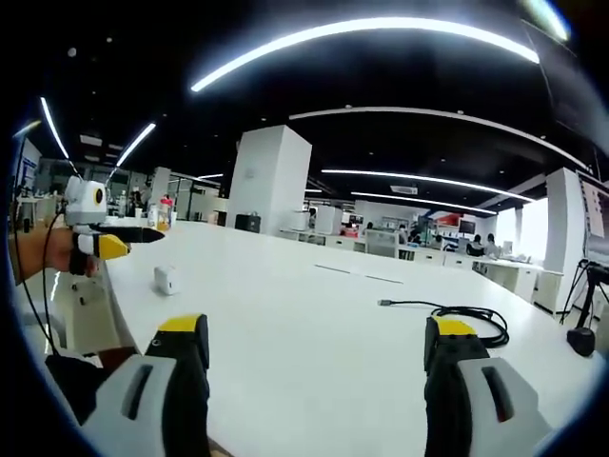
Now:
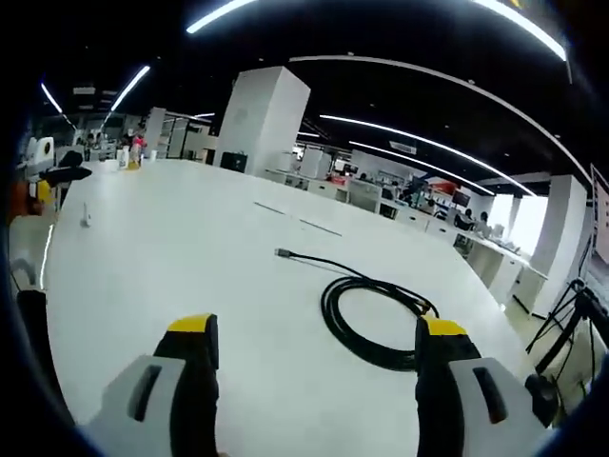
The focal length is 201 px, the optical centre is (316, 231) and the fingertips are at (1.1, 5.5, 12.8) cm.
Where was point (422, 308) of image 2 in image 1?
[487, 316]
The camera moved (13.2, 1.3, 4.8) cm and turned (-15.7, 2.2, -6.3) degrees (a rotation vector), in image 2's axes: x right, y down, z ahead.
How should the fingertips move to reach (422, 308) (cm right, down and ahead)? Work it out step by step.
Match in image 1: (487, 316)
Lens distortion: too large to triangulate
Depth by eye ≈ 29.9 cm
Right of the camera ≈ 18.5 cm
Down from the camera ≈ 13.5 cm
From the fingertips = (right, down, depth) − fingertips = (18.5, 13.5, 29.9) − (1.1, 5.5, 12.8) = (17.4, 8.0, 17.1) cm
Between the fingers? no
